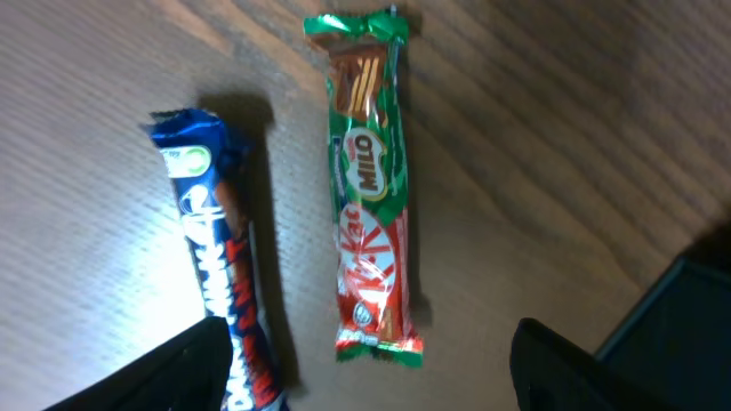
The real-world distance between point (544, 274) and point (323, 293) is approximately 10.5 centimetres.
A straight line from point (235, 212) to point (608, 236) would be 16.7 centimetres long.
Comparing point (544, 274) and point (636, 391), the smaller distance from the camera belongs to point (636, 391).
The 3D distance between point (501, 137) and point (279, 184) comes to 9.8 centimetres.
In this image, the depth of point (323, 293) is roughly 17.1 centimetres.
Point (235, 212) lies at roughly 13.6 centimetres from the camera.
